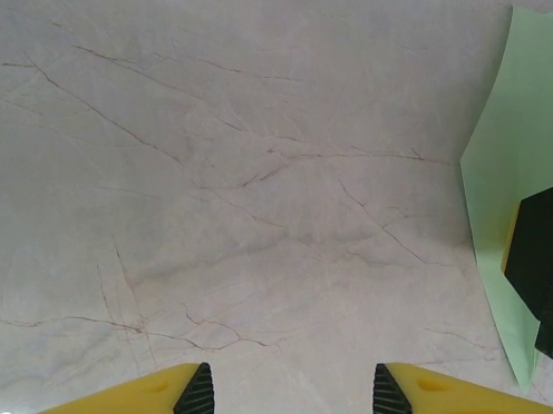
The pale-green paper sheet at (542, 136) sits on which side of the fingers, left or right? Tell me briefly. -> Pretty sure it's right.
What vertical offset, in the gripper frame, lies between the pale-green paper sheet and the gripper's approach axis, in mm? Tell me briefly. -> Approximately 9mm up.
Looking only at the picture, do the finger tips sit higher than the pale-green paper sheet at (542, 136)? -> No.
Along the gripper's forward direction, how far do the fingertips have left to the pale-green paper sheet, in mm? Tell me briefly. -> That'd be 170mm.
